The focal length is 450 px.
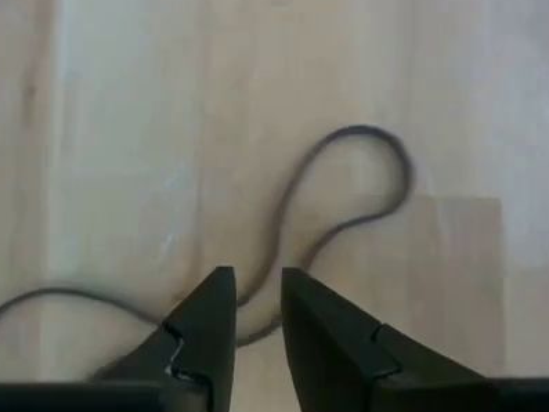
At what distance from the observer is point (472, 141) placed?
0.139 meters

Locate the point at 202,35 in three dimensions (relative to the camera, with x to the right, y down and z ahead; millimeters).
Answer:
(-22, -52, 135)

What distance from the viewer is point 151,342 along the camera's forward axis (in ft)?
0.214

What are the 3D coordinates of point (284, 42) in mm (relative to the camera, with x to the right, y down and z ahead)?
(2, -49, 137)

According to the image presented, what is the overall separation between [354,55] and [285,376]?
3.78 inches

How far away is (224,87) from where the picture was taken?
13.4cm

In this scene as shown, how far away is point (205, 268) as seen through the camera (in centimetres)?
12.9

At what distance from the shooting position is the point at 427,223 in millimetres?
135

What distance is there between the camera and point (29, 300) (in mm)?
123

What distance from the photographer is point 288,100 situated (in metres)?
0.136

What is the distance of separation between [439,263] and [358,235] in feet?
0.079

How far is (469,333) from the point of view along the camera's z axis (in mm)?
133

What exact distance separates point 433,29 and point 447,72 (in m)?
0.014

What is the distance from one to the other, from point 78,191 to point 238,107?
5.4 cm
